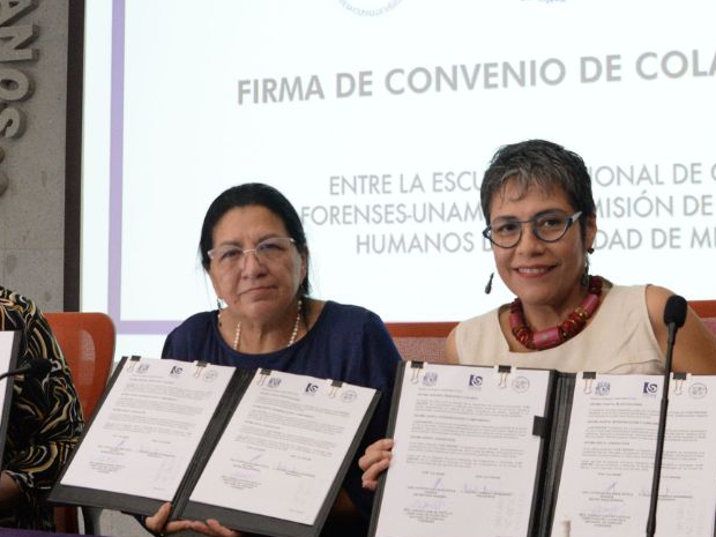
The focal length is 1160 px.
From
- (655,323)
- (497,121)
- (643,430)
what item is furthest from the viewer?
(497,121)

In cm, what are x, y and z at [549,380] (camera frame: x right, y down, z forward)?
(30, 18, 184)

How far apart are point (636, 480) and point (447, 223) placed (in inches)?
83.8

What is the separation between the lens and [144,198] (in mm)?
4235

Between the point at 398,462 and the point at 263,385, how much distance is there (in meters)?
0.32

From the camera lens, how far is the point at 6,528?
7.40 ft

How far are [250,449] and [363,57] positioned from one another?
222 cm

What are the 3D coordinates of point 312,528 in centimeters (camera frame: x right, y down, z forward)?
(-7, 42, 186)

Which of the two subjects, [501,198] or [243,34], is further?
[243,34]

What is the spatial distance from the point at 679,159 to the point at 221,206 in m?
1.64

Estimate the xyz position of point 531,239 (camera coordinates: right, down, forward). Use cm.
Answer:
(34, -6, 229)

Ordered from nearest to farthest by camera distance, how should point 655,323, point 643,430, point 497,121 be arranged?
point 643,430 < point 655,323 < point 497,121

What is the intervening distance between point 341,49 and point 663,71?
1.08 metres

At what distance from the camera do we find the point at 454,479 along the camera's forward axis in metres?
1.82

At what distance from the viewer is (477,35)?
3818 mm

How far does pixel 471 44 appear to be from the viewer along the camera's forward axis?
12.5ft

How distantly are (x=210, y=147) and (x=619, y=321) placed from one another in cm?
218

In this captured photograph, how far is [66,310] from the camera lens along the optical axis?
14.3 feet

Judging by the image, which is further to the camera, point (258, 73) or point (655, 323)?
point (258, 73)

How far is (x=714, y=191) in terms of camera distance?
3515 millimetres

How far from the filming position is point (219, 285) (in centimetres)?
253

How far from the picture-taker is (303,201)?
3979 mm

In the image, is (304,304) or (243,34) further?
(243,34)
